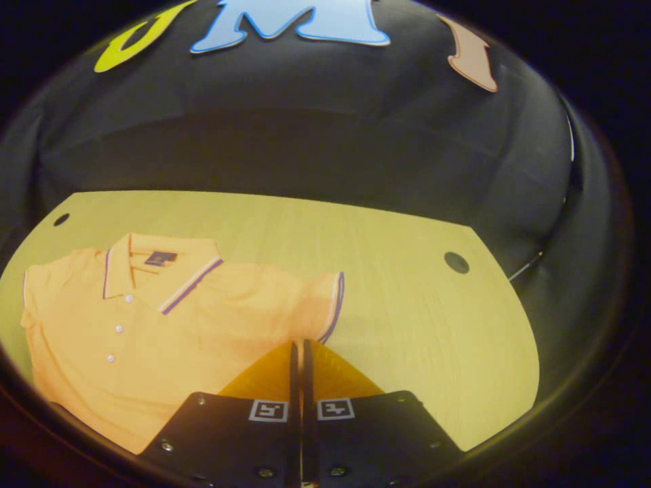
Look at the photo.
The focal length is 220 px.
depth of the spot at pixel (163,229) ~289 mm.
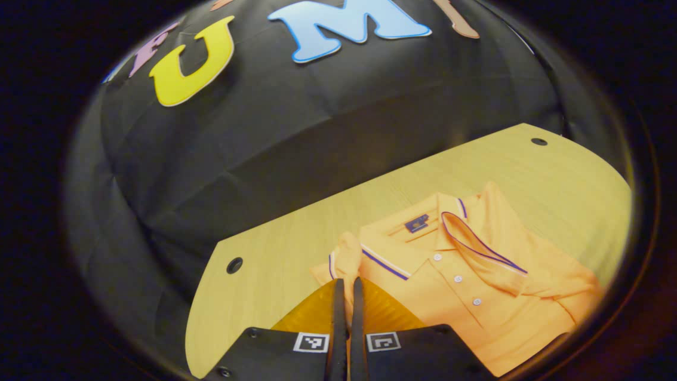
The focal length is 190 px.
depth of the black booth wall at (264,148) ~438 mm.
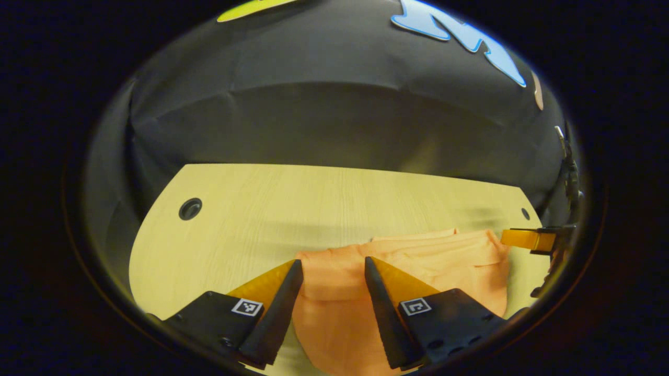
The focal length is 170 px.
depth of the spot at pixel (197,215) ~228 mm.
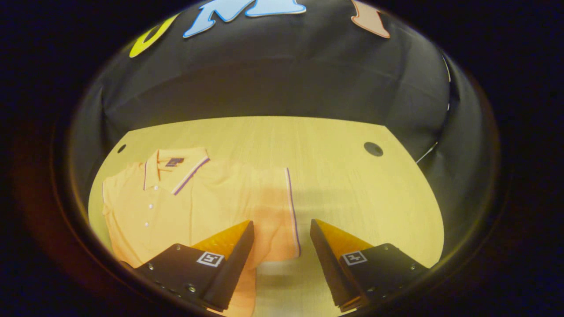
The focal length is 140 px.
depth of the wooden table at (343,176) ~237 mm.
